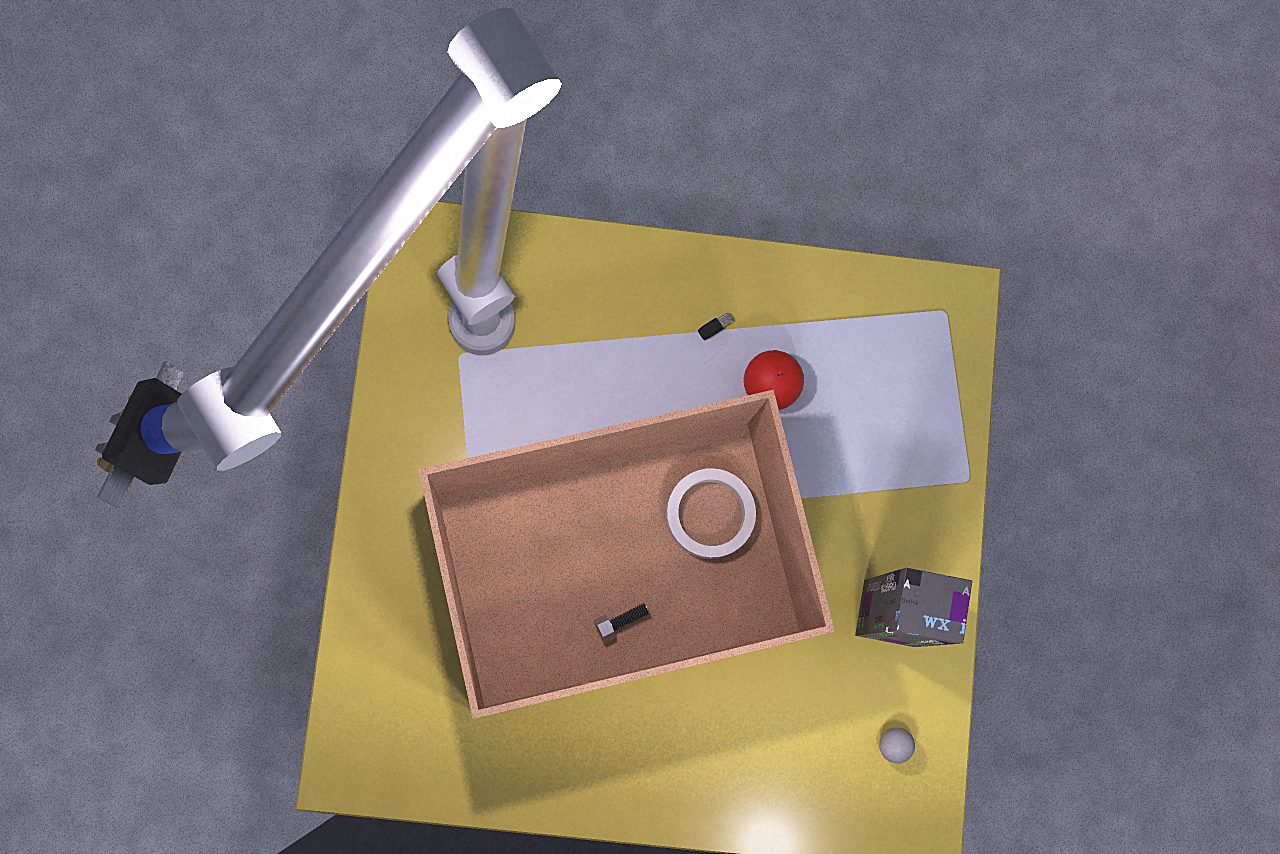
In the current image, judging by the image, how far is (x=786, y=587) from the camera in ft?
5.688

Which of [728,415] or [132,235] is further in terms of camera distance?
[132,235]

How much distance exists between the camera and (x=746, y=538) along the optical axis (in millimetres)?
1716

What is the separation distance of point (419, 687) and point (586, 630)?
19.7 centimetres

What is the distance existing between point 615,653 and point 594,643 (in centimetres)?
2.6

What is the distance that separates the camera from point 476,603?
1.709 meters

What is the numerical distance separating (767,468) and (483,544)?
333mm

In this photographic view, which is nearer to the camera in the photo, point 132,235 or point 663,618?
point 663,618

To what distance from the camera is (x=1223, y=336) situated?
2801mm

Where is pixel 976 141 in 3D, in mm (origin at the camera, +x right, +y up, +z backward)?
(629, 533, -2832)

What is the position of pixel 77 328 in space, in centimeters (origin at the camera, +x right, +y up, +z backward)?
(-99.0, 17.3, -266.8)

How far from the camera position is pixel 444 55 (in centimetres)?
279.3

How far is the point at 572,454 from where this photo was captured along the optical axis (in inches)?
65.73

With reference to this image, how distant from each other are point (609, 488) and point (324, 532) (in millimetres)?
1042

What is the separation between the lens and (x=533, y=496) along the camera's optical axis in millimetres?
1732

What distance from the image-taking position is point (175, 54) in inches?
108.69

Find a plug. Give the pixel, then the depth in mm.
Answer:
(714,326), 1767 mm

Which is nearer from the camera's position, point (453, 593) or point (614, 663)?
point (453, 593)

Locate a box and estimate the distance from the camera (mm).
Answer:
[914,608], 1538 mm
